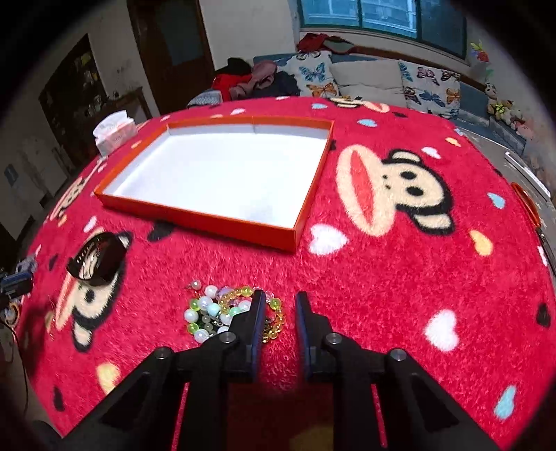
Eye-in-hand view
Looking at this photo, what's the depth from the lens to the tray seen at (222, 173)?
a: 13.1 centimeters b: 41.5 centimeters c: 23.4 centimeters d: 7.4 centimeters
c
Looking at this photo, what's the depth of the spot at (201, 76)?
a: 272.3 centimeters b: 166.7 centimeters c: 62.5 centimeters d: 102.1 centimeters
b
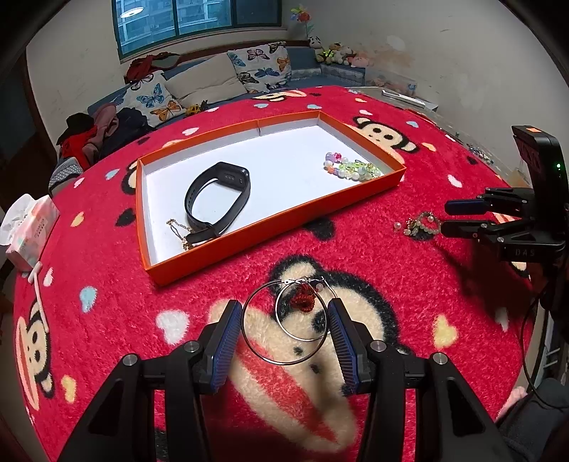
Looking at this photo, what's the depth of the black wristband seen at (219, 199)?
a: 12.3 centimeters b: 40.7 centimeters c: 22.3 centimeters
c
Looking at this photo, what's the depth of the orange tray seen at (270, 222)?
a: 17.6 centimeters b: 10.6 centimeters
a
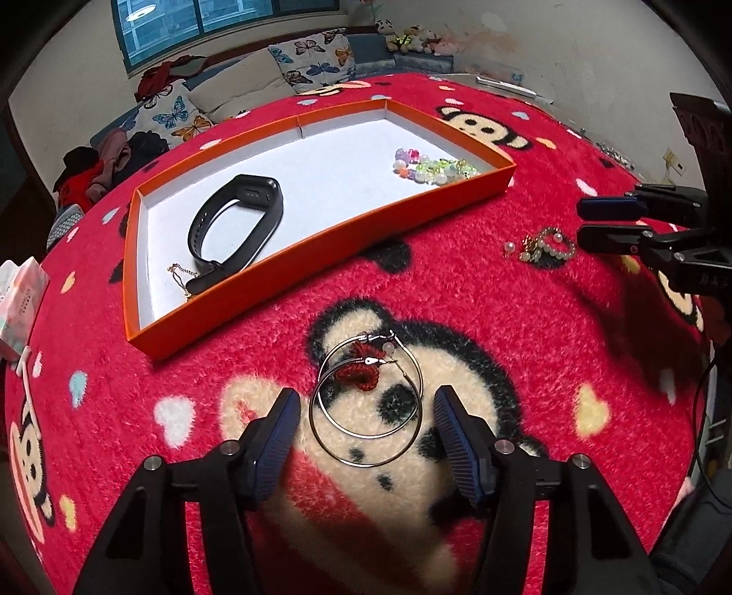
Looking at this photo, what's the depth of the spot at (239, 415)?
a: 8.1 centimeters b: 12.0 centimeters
b
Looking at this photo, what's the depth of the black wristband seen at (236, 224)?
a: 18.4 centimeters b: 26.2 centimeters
a
